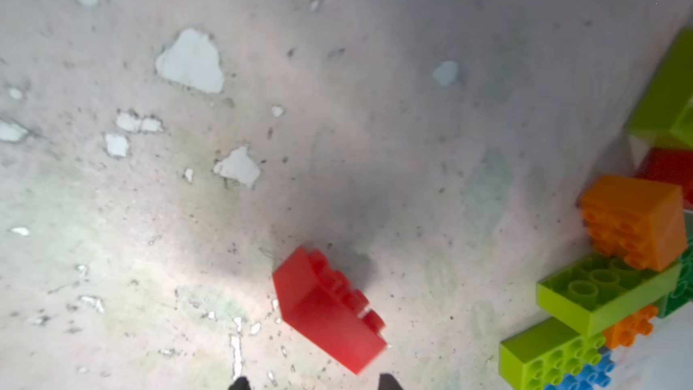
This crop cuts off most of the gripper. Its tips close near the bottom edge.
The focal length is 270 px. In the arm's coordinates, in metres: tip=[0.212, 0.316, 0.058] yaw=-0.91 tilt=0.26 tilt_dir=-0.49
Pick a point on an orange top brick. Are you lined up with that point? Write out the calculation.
Orange top brick: at (632, 209)
Going straight down, the gripper lands at: (287, 304)
Offset right in the image ≈ 0.182 m
Offset up in the image ≈ 0.041 m
Image right, in the arm's axes = (cos(yaw), sin(yaw)) = (cos(-0.91), sin(-0.91)) = (0.614, -0.790)
Image up, in the arm's axes = (-sin(yaw), cos(yaw)) = (0.790, 0.614)
Move = offset right × image right + offset up × image up = 0.182 × (0.614, -0.790) + 0.041 × (0.790, 0.614) = (0.144, -0.119) m
Goal = tip + move = (0.212, 0.316) + (0.144, -0.119) = (0.356, 0.197) m
Distance to move = √(0.144² + (-0.119)²) = 0.187 m
Lined up (within 0.02 m)? 0.187 ≥ 0.02, so no
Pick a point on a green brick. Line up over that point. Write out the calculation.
Green brick: at (592, 294)
Going straight down, the gripper lands at: (287, 304)
Offset right in the image ≈ 0.181 m
Offset up in the image ≈ -0.009 m, after correcting for the viewing angle (in raw pixels, the point is above the landing spot)
Image right, in the arm's axes = (cos(yaw), sin(yaw)) = (cos(-0.91), sin(-0.91)) = (0.614, -0.790)
Image up, in the arm's axes = (-sin(yaw), cos(yaw)) = (0.790, 0.614)
Move = offset right × image right + offset up × image up = 0.181 × (0.614, -0.790) + (-0.009) × (0.790, 0.614) = (0.104, -0.149) m
Goal = tip + move = (0.212, 0.316) + (0.104, -0.149) = (0.316, 0.167) m
Distance to move = √(0.104² + (-0.149)²) = 0.182 m
Lined up to begin with (within 0.02 m)? 0.182 ≥ 0.02, so no
